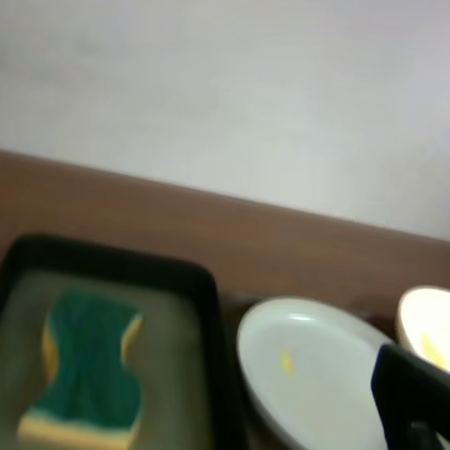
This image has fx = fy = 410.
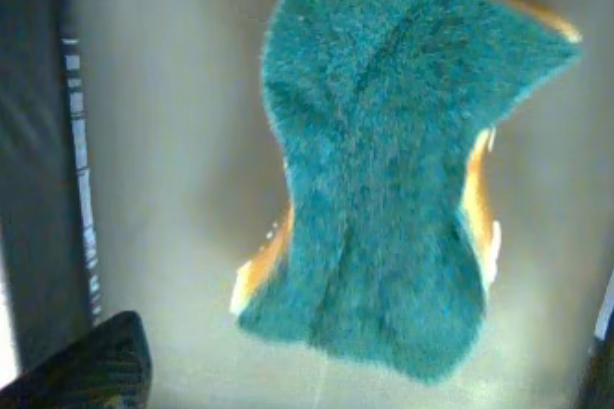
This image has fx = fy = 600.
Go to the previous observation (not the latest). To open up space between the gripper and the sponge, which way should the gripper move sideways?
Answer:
right
